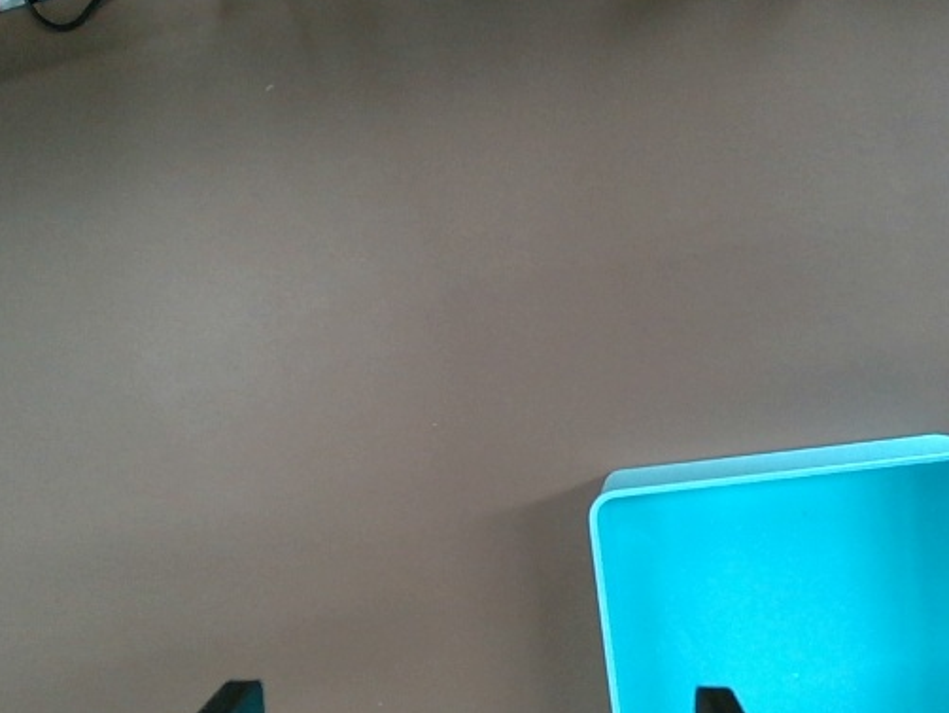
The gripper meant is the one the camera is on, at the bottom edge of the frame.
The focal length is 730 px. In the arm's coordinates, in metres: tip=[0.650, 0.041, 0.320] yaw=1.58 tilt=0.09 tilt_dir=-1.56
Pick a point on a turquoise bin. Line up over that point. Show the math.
Turquoise bin: pixel (876, 589)
Where the gripper would land: (555, 470)
Error right in the picture ≈ 0.206 m
Error up in the picture ≈ -0.076 m
Picture right, in the arm's axes = (cos(yaw), sin(yaw)) = (cos(1.58), sin(1.58)) = (-0.009, 1.000)
Picture up, in the arm's axes = (-sin(yaw), cos(yaw)) = (-1.000, -0.009)
Move = error right × picture right + error up × picture up = 0.206 × (-0.009, 1.000) + (-0.076) × (-1.000, -0.009) = (0.074, 0.207) m
Target = tip + move = (0.650, 0.041) + (0.074, 0.207) = (0.724, 0.248) m
Distance to move = √(0.074² + 0.207²) = 0.220 m
Lined up to begin with (within 0.02 m)? 0.220 ≥ 0.02, so no
